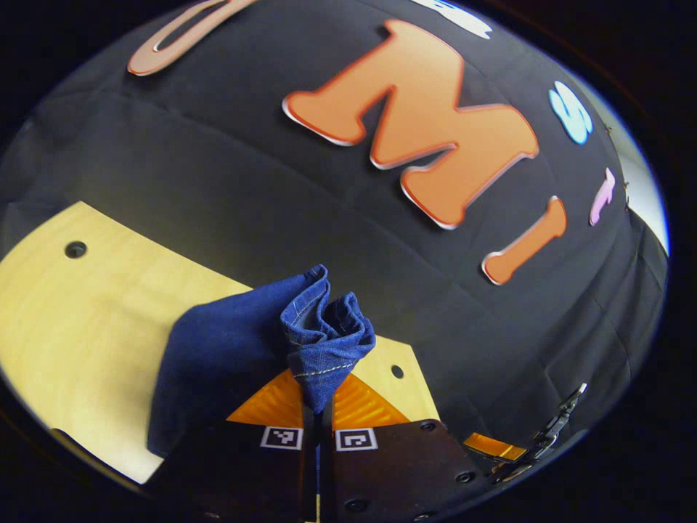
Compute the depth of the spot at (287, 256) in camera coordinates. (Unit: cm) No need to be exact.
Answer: Depth: 42 cm.
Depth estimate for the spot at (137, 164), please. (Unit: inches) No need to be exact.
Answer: It's about 10 in away.
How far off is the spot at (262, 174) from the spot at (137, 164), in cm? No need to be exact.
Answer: approx 26 cm
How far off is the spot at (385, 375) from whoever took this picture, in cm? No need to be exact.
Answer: About 53 cm.
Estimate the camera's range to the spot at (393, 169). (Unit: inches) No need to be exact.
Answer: I'd estimate 12 in.
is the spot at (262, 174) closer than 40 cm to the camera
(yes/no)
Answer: yes
